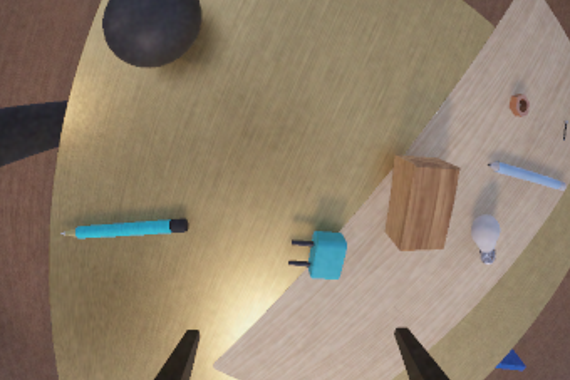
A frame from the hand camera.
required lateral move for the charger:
right
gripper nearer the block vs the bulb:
the block
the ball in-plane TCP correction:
8 centimetres left; 15 centimetres up
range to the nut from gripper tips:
29 centimetres
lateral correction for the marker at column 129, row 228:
left
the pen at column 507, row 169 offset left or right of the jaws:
20 centimetres right
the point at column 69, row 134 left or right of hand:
left
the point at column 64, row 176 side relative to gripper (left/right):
left
